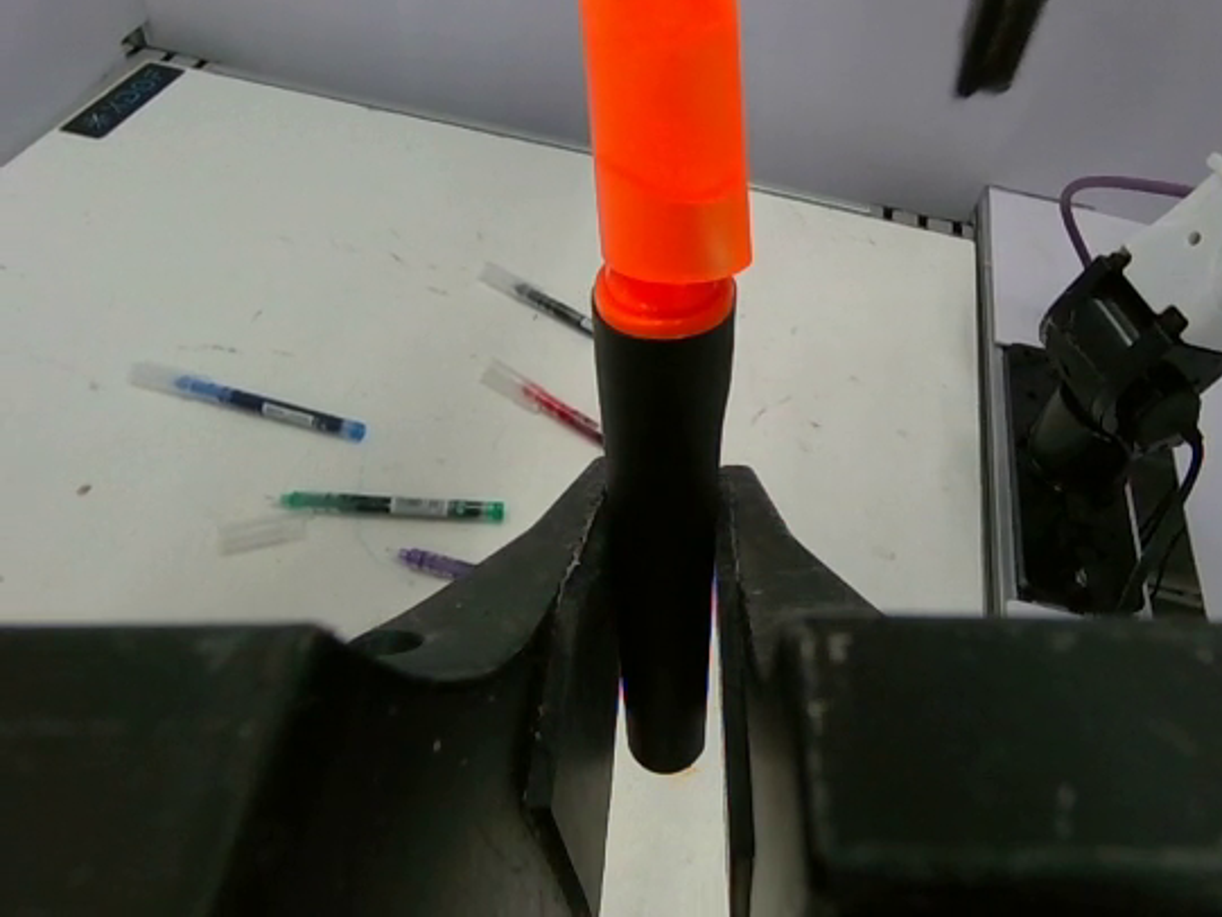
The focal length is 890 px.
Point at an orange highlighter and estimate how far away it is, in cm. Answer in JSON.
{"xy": [660, 23], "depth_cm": 8.2}
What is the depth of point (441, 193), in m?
0.662
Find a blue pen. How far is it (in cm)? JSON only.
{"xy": [147, 376], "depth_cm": 51.3}
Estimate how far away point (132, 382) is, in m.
0.509
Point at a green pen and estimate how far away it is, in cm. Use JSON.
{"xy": [299, 500], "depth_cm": 46.7}
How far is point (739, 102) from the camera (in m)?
0.090
